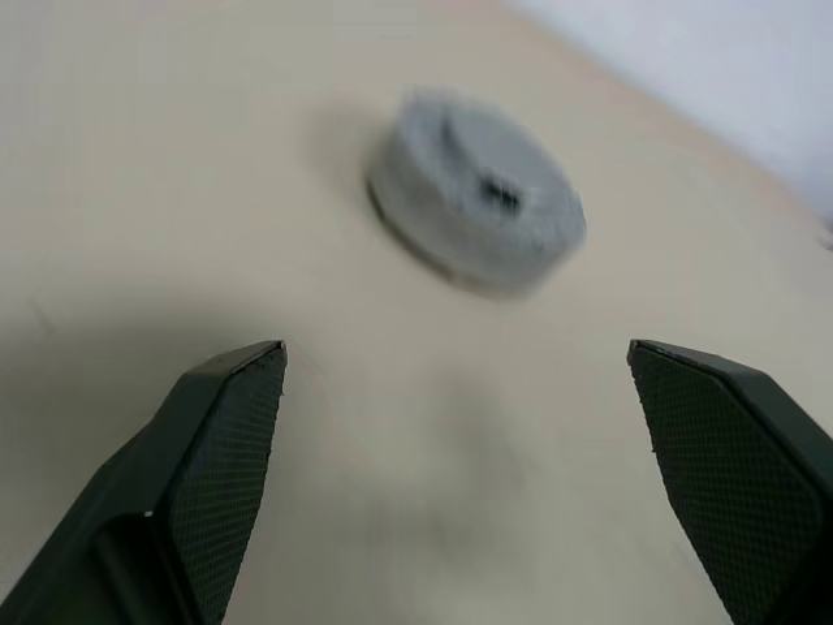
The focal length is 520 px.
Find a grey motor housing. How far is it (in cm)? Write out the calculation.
Position in the image: (461, 181)
Edge pixels: (394, 129), (556, 259)
Size in the image = sqrt((556 - 394)**2 + (259 - 129)**2) = 208 px
Physical size ~ 7.4 cm
Distance from the camera = focal length * physical size / size in the image = 520 * 7.4 / 208 = 18.5 cm
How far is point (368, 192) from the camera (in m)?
0.198
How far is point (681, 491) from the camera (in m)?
0.084
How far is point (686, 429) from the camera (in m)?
0.082
